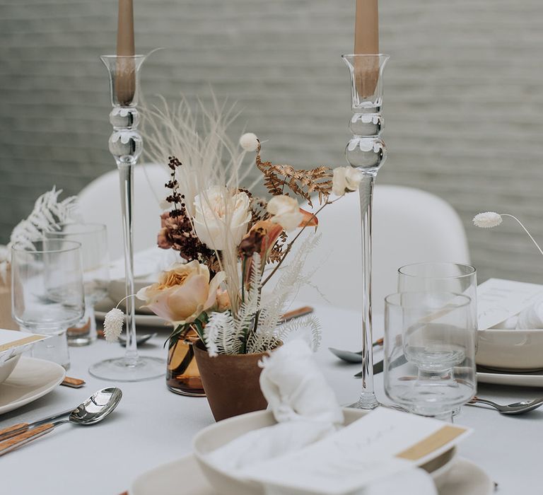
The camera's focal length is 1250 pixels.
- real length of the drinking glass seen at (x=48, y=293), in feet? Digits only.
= 0.5
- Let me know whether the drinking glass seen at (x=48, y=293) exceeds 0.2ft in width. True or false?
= True
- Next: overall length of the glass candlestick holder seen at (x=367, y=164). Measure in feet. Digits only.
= 1.1
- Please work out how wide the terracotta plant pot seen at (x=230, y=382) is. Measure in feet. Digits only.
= 0.3
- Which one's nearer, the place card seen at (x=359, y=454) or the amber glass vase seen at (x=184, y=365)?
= place card
